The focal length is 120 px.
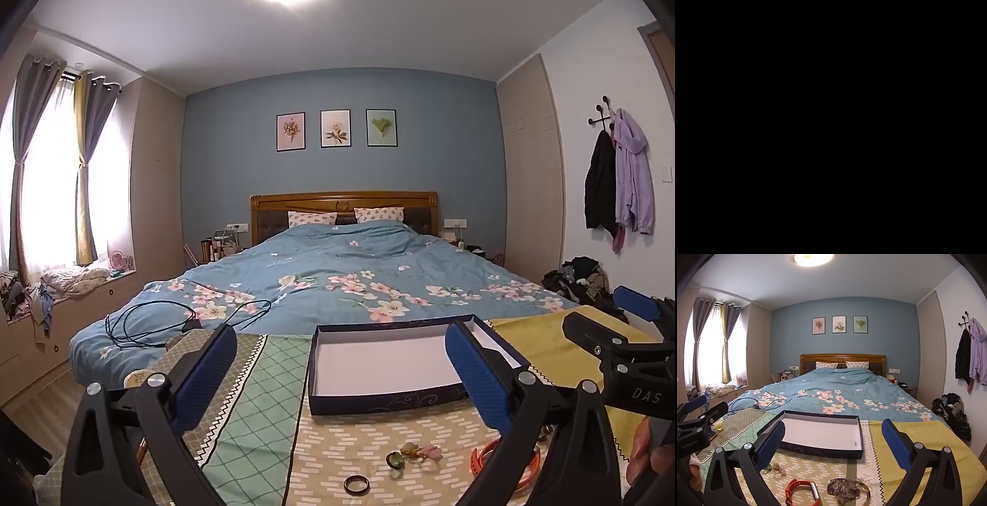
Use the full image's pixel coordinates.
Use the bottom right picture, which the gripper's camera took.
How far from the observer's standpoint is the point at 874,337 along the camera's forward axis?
2179 mm

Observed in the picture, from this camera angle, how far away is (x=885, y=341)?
214.5 centimetres

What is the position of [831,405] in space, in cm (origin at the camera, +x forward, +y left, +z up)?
(73.0, 0.9, -10.7)

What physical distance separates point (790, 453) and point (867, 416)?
1.549ft

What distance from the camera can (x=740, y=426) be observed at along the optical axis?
337 mm

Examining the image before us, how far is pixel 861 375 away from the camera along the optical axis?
6.172ft

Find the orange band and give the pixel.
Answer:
(793, 490)

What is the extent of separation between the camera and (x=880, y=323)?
2081 mm

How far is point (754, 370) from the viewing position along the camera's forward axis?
2233 millimetres

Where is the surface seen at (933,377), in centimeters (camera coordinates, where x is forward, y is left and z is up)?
(155.7, -181.4, 18.2)

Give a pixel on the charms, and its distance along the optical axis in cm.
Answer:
[776,467], 20.0 cm

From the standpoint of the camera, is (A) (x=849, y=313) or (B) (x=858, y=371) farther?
(A) (x=849, y=313)

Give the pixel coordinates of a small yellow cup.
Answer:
(718,425)

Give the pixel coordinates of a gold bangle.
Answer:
[849, 490]

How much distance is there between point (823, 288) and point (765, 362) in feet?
7.094

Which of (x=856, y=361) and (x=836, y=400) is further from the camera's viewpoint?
(x=856, y=361)

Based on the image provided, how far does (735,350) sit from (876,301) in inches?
128.17

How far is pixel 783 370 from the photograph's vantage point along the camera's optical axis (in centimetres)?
274.3

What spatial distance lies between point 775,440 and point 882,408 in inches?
31.42

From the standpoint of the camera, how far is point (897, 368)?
2.213 meters

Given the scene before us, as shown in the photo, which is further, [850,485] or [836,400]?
[836,400]
